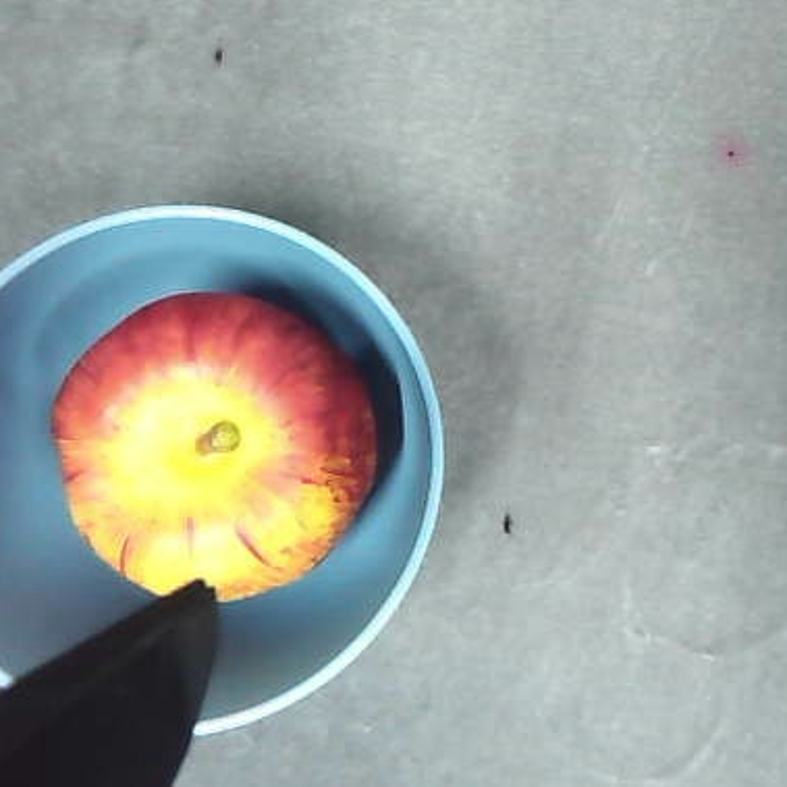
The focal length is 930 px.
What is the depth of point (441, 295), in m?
0.281
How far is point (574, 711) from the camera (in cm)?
26.7
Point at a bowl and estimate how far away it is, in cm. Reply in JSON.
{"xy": [15, 582], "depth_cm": 22.4}
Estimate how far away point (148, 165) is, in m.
0.280
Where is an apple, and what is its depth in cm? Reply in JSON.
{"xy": [212, 420], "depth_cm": 20.7}
